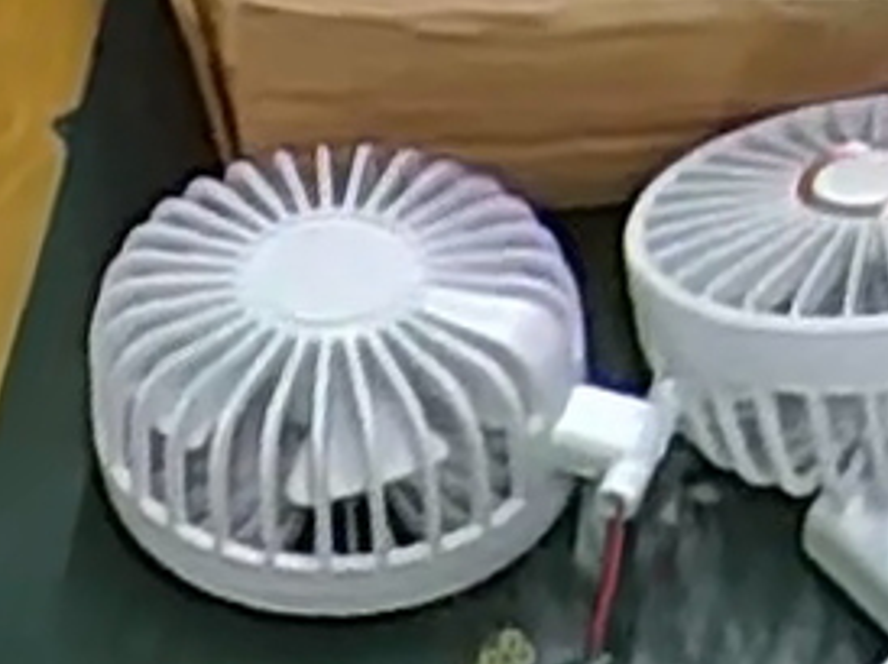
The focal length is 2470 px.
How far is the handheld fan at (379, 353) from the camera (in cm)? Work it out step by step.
Opposite edges: (89, 379), (672, 383)
True span ≈ 10.3 cm
Span in pixels = √((672 − 89)² + (383 − 379)²) = 583 px
Depth = focal length × true span ÷ span in pixels = 2470 × 10.3 ÷ 583 = 43.6 cm
